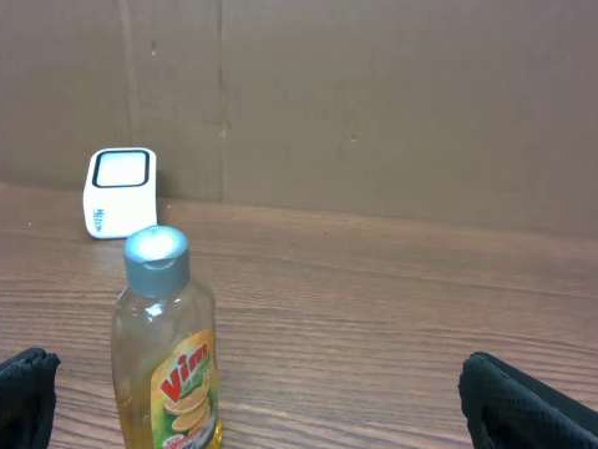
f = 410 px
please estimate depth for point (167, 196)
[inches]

~25.8 in.

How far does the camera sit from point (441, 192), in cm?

~60.8 cm.

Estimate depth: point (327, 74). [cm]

~55.3 cm.

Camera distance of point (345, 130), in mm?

~583 mm.

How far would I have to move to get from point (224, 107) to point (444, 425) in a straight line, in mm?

~476 mm.

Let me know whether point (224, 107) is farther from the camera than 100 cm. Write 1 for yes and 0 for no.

0

